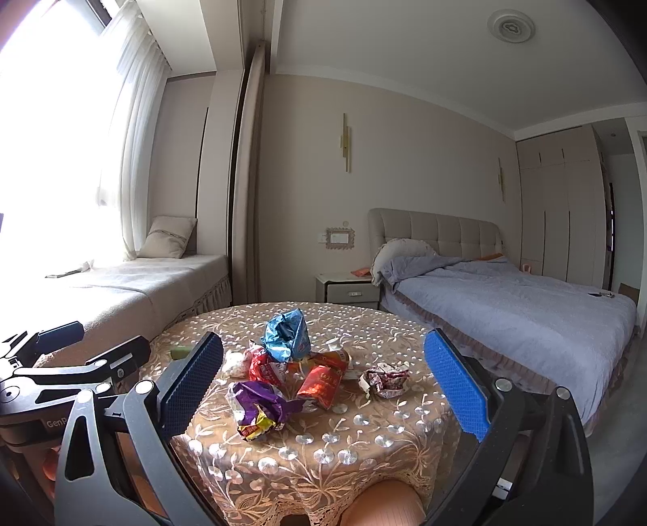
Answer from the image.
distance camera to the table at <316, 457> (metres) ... 0.23
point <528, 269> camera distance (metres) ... 2.67
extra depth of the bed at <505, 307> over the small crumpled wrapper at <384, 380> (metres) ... 0.59
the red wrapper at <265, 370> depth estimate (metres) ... 0.36
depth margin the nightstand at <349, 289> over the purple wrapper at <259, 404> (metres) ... 1.67
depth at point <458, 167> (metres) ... 2.46
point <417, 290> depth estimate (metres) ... 1.57
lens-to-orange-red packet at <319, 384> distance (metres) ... 0.34
